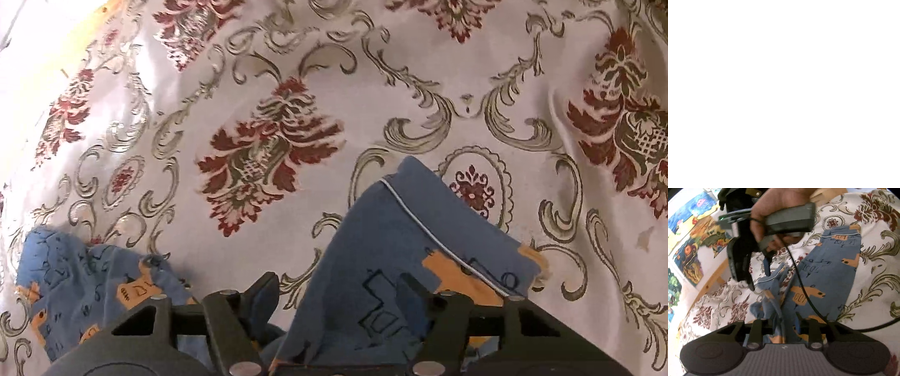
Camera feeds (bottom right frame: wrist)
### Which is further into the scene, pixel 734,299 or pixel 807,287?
pixel 734,299

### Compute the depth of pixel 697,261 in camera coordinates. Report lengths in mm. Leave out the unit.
628

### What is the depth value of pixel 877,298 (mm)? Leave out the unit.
105

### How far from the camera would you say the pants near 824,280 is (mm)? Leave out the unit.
198

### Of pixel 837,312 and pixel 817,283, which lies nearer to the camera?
pixel 837,312

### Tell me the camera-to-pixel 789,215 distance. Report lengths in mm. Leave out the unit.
119

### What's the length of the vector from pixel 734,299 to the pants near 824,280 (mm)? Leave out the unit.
424

